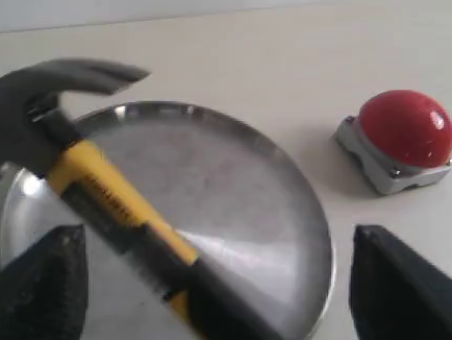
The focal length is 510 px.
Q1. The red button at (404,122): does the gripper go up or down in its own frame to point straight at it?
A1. Down

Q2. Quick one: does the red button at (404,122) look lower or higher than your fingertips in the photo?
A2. Higher

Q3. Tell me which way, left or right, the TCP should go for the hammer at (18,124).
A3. Left

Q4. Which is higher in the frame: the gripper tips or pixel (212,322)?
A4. The gripper tips

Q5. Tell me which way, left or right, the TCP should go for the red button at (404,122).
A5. Right

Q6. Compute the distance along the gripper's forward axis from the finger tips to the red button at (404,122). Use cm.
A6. 34.6 cm

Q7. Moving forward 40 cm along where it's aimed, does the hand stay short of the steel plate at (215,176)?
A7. No

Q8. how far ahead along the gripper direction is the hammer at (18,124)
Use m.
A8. 0.100 m

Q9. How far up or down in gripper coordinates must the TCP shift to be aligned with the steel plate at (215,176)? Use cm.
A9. Down by 13.5 cm

